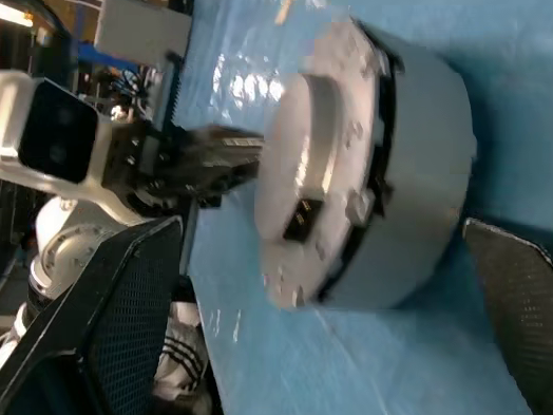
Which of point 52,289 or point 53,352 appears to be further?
point 52,289

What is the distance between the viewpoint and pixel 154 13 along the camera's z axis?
842 millimetres

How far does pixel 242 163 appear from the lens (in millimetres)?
198

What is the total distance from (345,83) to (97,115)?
0.15 m

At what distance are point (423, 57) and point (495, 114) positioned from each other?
1.01 inches

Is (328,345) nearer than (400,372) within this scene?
No

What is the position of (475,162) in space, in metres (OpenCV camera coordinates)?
(0.056, -0.013, 0.116)

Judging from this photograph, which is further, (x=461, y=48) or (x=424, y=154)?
(x=461, y=48)

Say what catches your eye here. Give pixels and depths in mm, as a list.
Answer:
- motor housing (417, 148): 97 mm

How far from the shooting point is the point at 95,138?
0.674ft

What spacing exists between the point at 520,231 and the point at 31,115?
17.9 cm

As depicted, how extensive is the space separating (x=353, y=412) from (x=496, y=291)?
84 millimetres

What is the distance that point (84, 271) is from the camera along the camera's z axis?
0.232ft

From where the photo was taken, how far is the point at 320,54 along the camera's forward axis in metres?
0.12

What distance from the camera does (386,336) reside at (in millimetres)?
138

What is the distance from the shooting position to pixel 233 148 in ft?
0.65

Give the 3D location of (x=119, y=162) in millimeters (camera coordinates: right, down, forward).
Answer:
(-78, -22, 206)

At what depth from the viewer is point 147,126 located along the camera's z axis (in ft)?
0.67
